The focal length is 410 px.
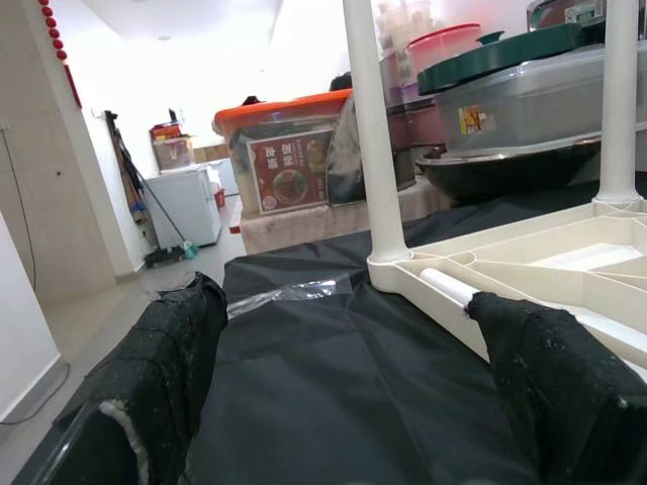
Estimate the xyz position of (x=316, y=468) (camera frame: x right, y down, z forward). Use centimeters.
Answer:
(-0.7, 13.6, 24.2)

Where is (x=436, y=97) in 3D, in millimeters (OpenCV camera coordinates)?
(252, -331, 957)

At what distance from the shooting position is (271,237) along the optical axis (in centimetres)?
104.9

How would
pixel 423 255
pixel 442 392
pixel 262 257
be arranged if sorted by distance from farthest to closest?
pixel 262 257
pixel 423 255
pixel 442 392

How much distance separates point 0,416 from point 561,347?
197.6 cm

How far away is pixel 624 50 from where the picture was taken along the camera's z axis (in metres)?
0.487

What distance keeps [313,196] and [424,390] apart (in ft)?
2.690

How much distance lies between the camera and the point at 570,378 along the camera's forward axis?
6.7 centimetres

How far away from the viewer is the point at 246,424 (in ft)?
0.953

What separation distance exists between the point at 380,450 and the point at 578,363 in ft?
0.688

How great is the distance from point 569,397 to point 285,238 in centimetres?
100.0

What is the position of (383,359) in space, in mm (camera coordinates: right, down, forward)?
(46, 99, 338)

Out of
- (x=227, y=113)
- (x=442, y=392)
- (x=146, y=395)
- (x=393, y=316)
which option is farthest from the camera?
(x=227, y=113)

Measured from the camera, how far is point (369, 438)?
258mm

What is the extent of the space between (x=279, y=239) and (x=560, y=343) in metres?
0.996

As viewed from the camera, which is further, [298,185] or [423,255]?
[298,185]

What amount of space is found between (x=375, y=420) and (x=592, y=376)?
23.1cm

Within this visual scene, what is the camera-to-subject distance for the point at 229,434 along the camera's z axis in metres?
0.284

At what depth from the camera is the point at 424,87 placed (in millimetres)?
874

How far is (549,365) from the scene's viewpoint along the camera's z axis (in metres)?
0.072

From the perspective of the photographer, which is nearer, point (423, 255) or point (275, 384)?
point (275, 384)

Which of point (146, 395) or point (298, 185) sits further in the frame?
point (298, 185)

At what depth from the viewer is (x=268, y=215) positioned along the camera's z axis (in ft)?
3.506
